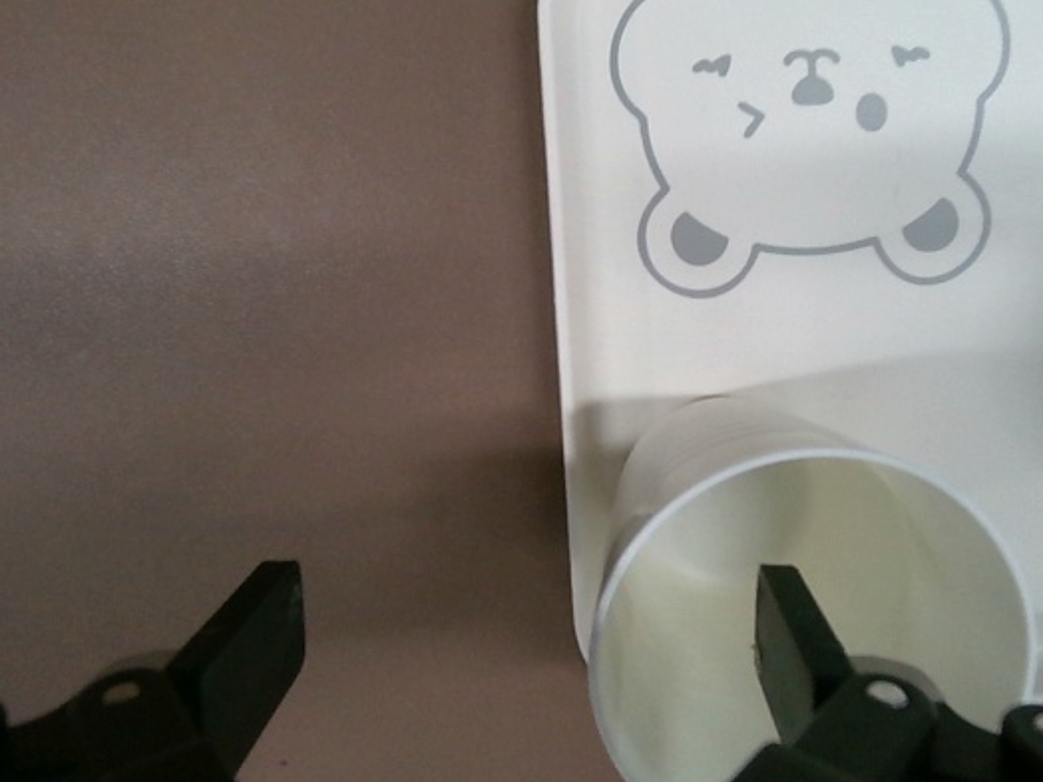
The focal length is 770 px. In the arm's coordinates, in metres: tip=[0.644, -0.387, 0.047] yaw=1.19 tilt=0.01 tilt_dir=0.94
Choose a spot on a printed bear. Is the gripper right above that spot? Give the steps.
Printed bear: at (807, 92)
Going straight down, the gripper lands at: (539, 521)
Gap right in the picture ≈ 0.072 m
Gap up in the picture ≈ 0.115 m
Picture right, in the arm's axes = (cos(yaw), sin(yaw)) = (cos(1.19), sin(1.19)) = (0.372, 0.928)
Picture up, in the arm's axes = (-sin(yaw), cos(yaw)) = (-0.928, 0.372)
Move = gap right * picture right + gap up * picture up = 0.072 * (0.372, 0.928) + 0.115 * (-0.928, 0.372) = (-0.080, 0.110) m
New position = tip + move = (0.644, -0.387) + (-0.080, 0.110) = (0.564, -0.277) m
Distance to move = sqrt((-0.080)^2 + 0.110^2) = 0.136 m
Lined up (within 0.02 m)? 0.136 >= 0.02, so no
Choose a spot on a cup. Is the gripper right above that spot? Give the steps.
Cup: at (683, 655)
Going straight down, the gripper lands at: (539, 521)
Gap right in the picture ≈ 0.038 m
Gap up in the picture ≈ -0.030 m
Picture right, in the arm's axes = (cos(yaw), sin(yaw)) = (cos(1.19), sin(1.19)) = (0.372, 0.928)
Picture up, in the arm's axes = (-sin(yaw), cos(yaw)) = (-0.928, 0.372)
Move = gap right * picture right + gap up * picture up = 0.038 * (0.372, 0.928) + (-0.030) * (-0.928, 0.372) = (0.042, 0.024) m
New position = tip + move = (0.644, -0.387) + (0.042, 0.024) = (0.686, -0.363) m
Distance to move = sqrt(0.042^2 + 0.024^2) = 0.048 m
Lined up (within 0.02 m)? 0.048 >= 0.02, so no
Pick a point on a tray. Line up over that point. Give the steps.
Tray: at (878, 108)
Going straight down, the gripper lands at: (539, 521)
Gap right in the picture ≈ 0.091 m
Gap up in the picture ≈ 0.111 m
Picture right, in the arm's axes = (cos(yaw), sin(yaw)) = (cos(1.19), sin(1.19)) = (0.372, 0.928)
Picture up, in the arm's axes = (-sin(yaw), cos(yaw)) = (-0.928, 0.372)
Move = gap right * picture right + gap up * picture up = 0.091 * (0.372, 0.928) + 0.111 * (-0.928, 0.372) = (-0.069, 0.126) m
New position = tip + move = (0.644, -0.387) + (-0.069, 0.126) = (0.575, -0.261) m
Distance to move = sqrt((-0.069)^2 + 0.126^2) = 0.144 m
Lined up already (within 0.02 m)? 0.144 >= 0.02, so no
